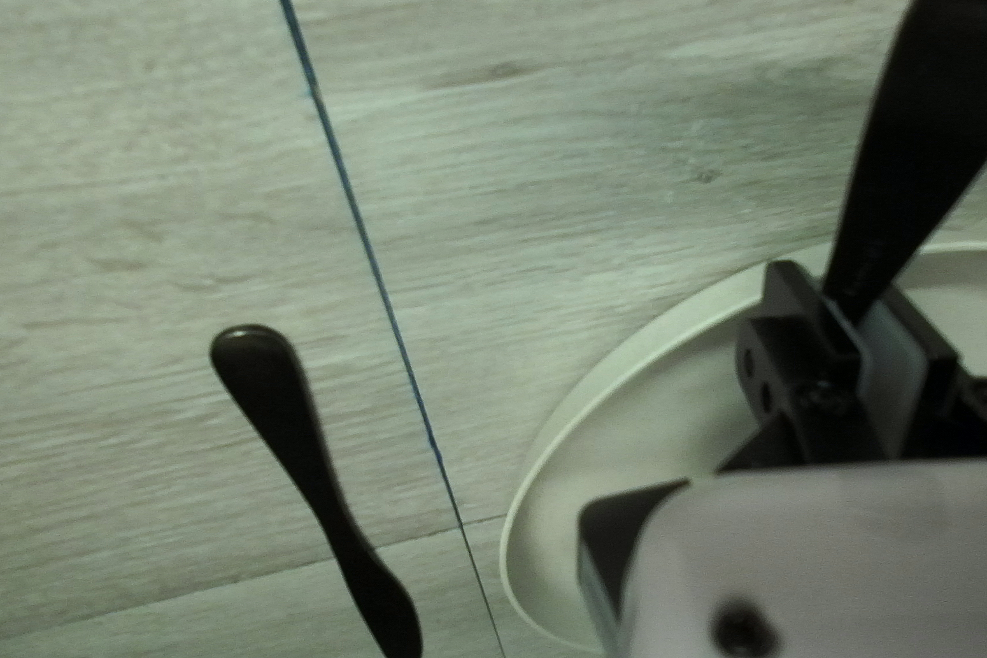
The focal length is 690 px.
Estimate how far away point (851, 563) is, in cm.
7.3
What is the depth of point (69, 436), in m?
0.201
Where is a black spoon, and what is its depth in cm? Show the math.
Pixel: (977, 40)
Opposite edges: (873, 103), (982, 166)
Apparent size = sqrt((982 - 873)^2 + (166 - 103)^2) = 126 px
Actual size ≈ 1.9 cm
Depth = focal length * actual size / apparent size = 690 * 1.9 / 126 = 10.4 cm
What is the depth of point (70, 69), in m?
0.138
